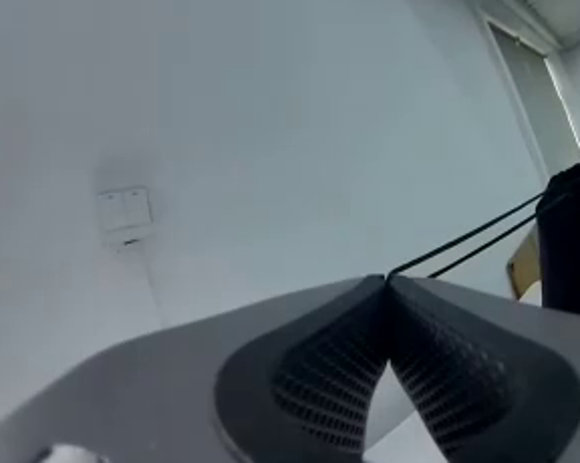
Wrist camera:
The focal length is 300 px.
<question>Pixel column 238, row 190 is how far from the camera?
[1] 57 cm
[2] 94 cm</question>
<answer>[1] 57 cm</answer>
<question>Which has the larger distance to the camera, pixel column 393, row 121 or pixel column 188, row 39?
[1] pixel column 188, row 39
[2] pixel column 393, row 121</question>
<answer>[2] pixel column 393, row 121</answer>
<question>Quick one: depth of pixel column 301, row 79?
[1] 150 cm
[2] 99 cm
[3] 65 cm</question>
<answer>[3] 65 cm</answer>
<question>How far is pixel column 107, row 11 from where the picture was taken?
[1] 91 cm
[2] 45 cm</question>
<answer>[2] 45 cm</answer>
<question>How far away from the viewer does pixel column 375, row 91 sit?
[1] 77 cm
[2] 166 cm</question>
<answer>[1] 77 cm</answer>
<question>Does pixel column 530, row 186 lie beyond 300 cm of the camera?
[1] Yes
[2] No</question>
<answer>[2] No</answer>
